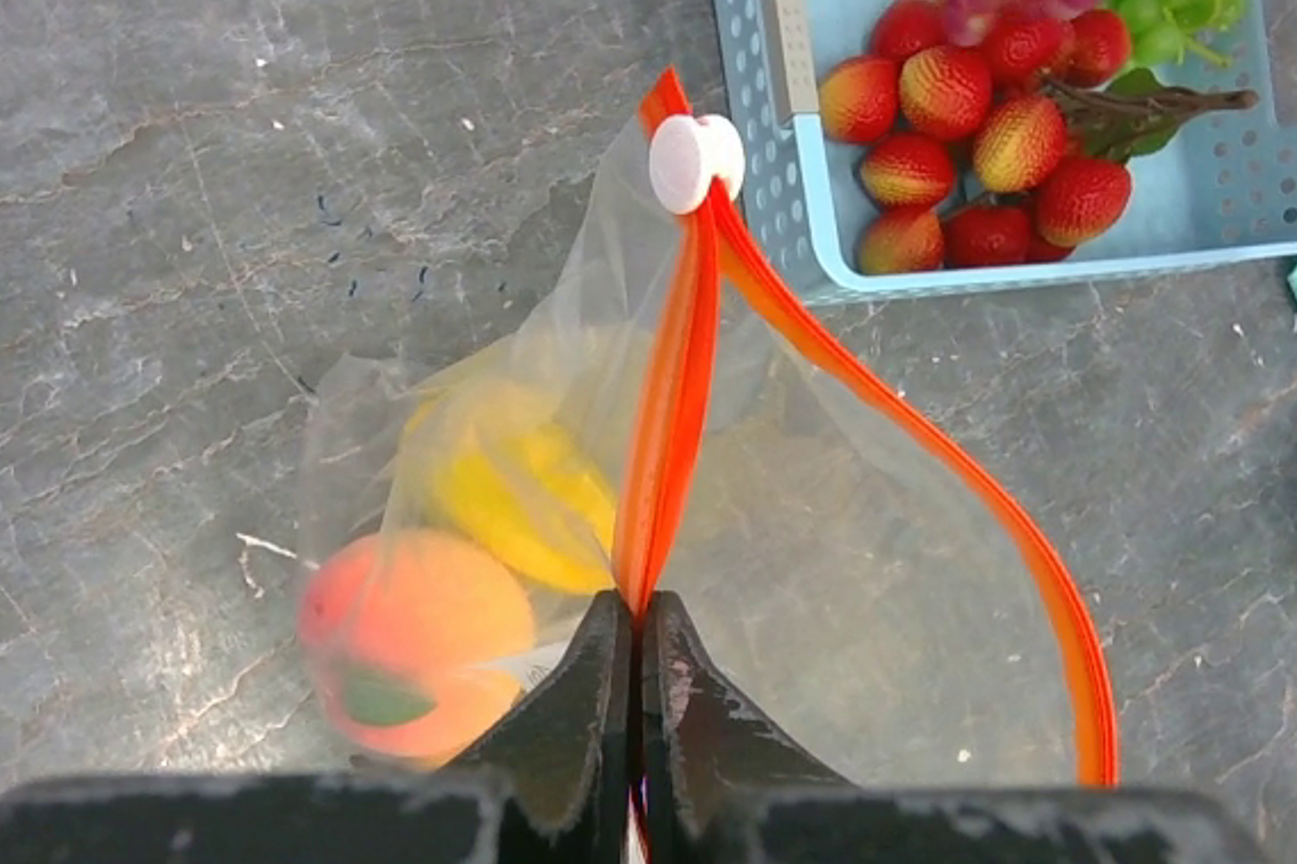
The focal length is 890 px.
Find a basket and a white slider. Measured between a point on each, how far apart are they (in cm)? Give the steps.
Basket: at (1263, 183), depth ≈ 44.4 cm
White slider: at (691, 151), depth ≈ 15.0 cm
Gap across the image ≈ 31.7 cm
Depth gap = 44.4 − 15.0 = 29.4 cm
Straight-line distance = √(gap across the image² + depth gap²) = √(31.7² + 29.4²) = 43.2 cm
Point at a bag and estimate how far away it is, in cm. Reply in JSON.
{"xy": [671, 429], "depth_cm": 14.4}
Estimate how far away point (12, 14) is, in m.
0.313
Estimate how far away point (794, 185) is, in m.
0.337
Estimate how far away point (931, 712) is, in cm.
43.0
